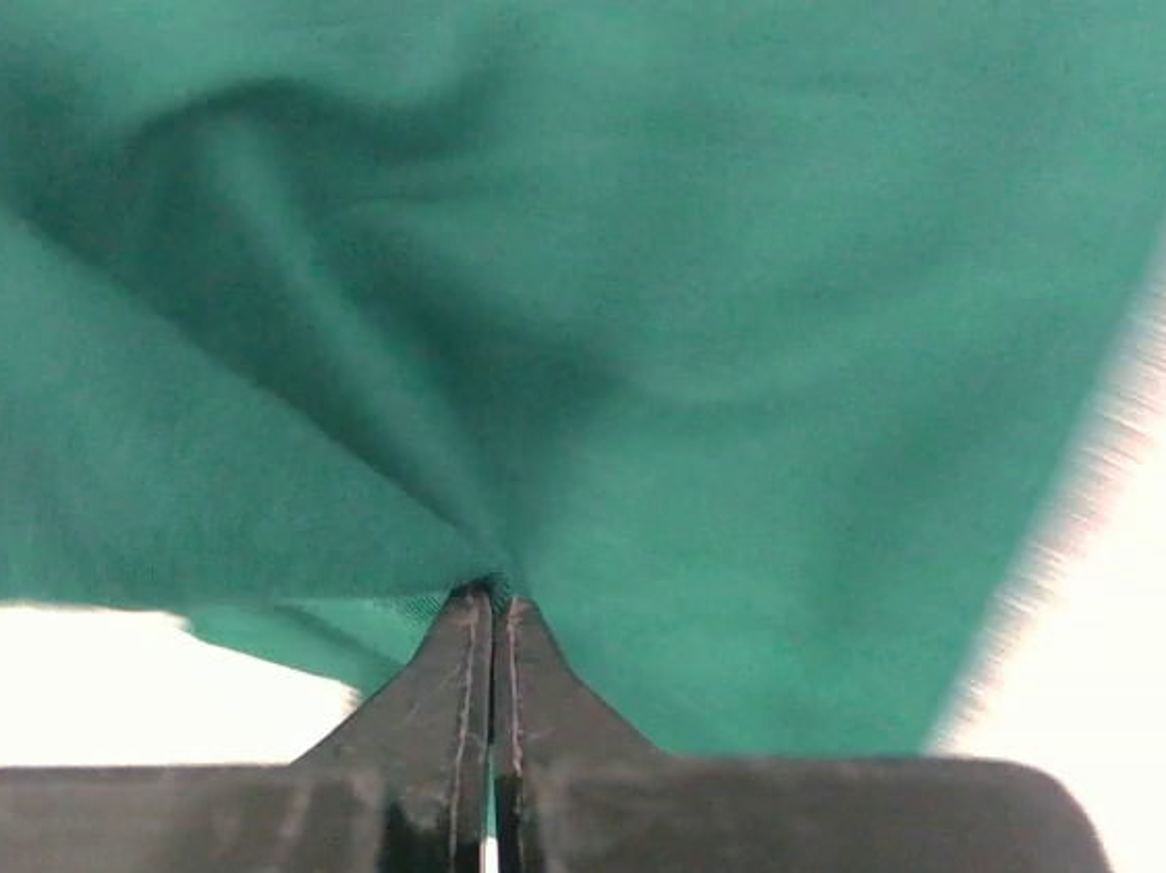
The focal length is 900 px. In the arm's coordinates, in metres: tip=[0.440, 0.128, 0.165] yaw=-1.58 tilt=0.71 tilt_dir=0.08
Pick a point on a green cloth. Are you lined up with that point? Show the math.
Green cloth: pixel (274, 312)
Where the gripper would land if it went straight down: (534, 486)
Gap right in the image ≈ -0.081 m
Gap up in the image ≈ 0.056 m
Image right, in the arm's axes = (cos(yaw), sin(yaw)) = (cos(-1.58), sin(-1.58)) = (-0.009, -1.000)
Image up, in the arm's axes = (-sin(yaw), cos(yaw)) = (1.000, -0.009)
Move = gap right × image right + gap up × image up = -0.081 × (-0.009, -1.000) + 0.056 × (1.000, -0.009) = (0.057, 0.080) m
Goal = tip + move = (0.440, 0.128) + (0.057, 0.080) = (0.497, 0.208) m
Length of the move = √(0.057² + 0.080²) = 0.098 m
Lined up (within 0.02 m)? 0.098 ≥ 0.02, so no
